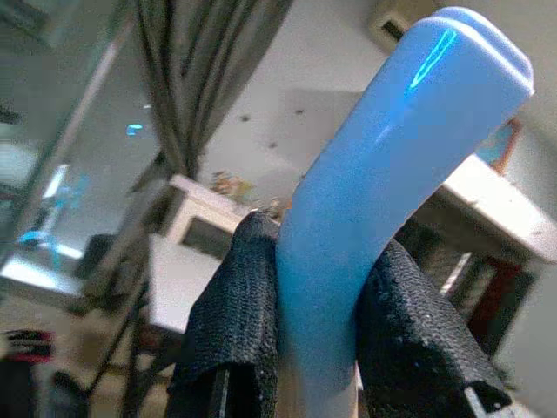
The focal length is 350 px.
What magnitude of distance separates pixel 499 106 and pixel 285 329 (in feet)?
0.200

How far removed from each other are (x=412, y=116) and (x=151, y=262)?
2.961 feet

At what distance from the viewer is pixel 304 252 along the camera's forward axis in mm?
70

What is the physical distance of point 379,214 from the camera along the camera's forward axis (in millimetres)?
68

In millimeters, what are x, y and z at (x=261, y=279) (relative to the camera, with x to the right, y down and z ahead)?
(-3, 14, 66)

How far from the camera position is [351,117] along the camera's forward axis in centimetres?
7.2

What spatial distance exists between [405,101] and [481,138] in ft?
0.059

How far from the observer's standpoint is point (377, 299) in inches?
2.59

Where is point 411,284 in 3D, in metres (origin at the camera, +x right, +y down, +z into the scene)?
(0.024, 0.015, 0.065)

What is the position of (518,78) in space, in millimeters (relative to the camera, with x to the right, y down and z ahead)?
(44, -23, 65)

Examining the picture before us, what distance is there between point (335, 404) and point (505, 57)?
0.079m

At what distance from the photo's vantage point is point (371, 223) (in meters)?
0.068

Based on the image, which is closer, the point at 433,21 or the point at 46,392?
the point at 433,21

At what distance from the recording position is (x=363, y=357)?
0.219 feet

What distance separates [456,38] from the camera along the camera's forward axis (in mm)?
63

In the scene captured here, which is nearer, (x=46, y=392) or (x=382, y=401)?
(x=382, y=401)

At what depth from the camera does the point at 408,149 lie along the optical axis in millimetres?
66

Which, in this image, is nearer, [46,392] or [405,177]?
[405,177]

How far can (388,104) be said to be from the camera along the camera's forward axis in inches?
2.60

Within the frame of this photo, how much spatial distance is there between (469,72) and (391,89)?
0.54 inches
